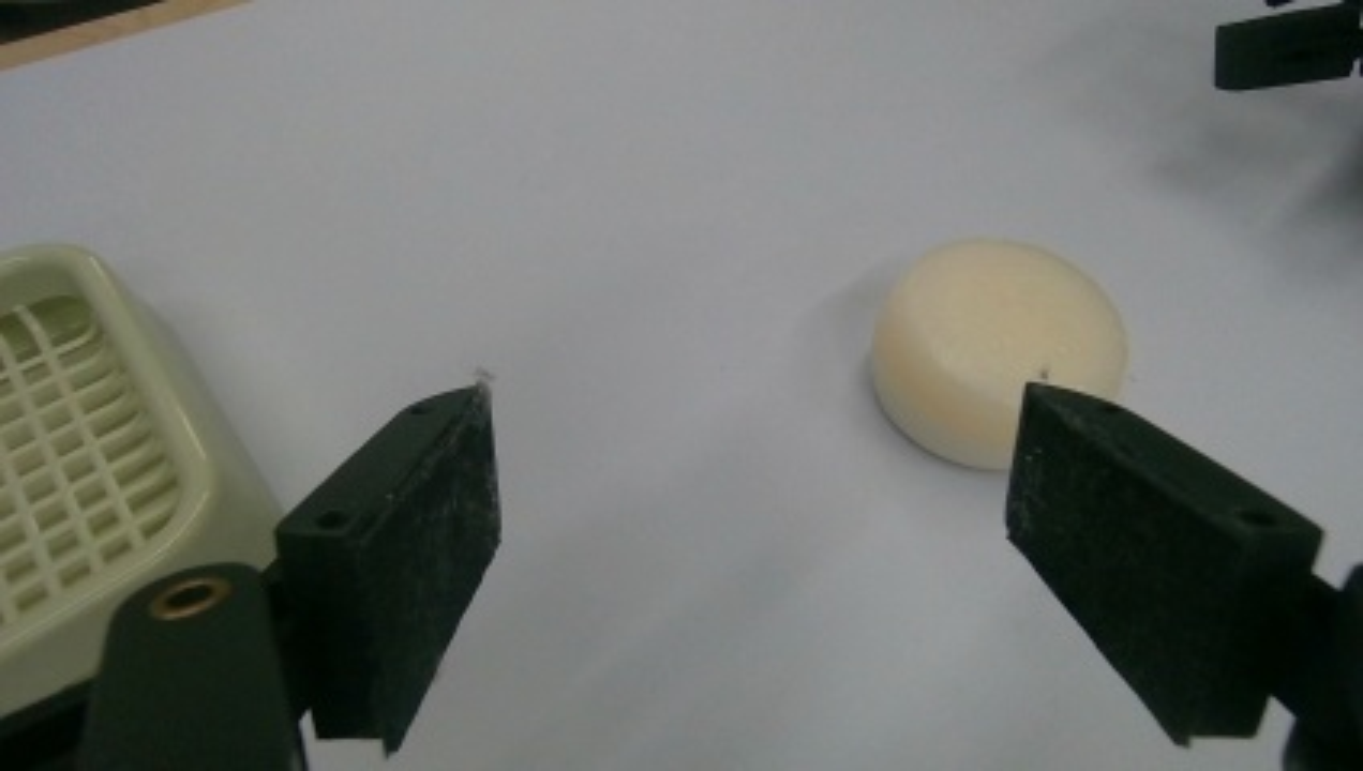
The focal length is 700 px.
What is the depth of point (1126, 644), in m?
0.077
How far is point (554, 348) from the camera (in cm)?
22.1
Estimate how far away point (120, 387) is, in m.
0.189
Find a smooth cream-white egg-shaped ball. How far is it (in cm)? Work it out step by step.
Location: (994, 322)
Edge pixels: (889, 412), (1087, 281)
Apparent size = sqrt((1087 - 889)^2 + (412 - 281)^2) = 237 px
True size: about 6.7 cm
Depth = focal length * true size / apparent size = 700 * 6.7 / 237 = 19.8 cm
